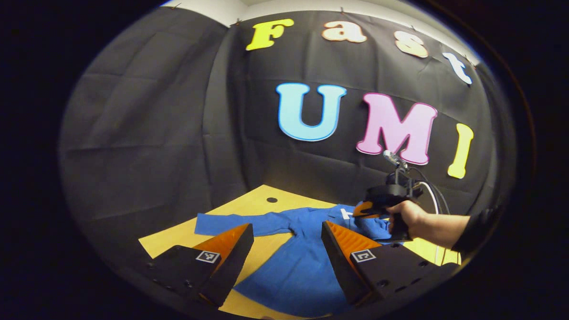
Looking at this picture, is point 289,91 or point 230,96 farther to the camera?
point 230,96

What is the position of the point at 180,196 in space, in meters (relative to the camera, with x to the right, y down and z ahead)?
(-0.593, 0.233, 0.698)

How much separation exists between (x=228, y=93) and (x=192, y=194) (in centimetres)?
72.9

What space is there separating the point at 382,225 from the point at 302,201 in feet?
1.334

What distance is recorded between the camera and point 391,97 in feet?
1.560

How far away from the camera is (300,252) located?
34.8 centimetres

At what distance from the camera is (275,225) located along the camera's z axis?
49.0cm

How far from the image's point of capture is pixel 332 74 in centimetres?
56.7

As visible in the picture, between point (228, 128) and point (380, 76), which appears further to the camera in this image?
point (228, 128)

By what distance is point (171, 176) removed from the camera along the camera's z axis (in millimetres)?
651

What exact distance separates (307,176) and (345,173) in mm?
193

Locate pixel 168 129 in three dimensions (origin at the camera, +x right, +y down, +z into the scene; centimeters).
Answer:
(-60.5, -18.2, 61.3)

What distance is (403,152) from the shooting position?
0.504m

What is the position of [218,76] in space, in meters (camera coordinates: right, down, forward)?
(-0.417, -0.594, 0.760)

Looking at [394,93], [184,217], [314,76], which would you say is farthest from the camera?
[184,217]

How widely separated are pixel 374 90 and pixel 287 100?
0.410m

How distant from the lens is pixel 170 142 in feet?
2.076

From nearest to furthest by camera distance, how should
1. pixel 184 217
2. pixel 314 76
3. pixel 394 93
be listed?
pixel 394 93 → pixel 314 76 → pixel 184 217

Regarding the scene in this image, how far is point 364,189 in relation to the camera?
25.17 inches

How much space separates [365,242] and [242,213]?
0.534 m

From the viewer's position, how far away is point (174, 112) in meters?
0.625

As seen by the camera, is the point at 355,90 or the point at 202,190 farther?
the point at 202,190

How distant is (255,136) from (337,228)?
0.753 metres
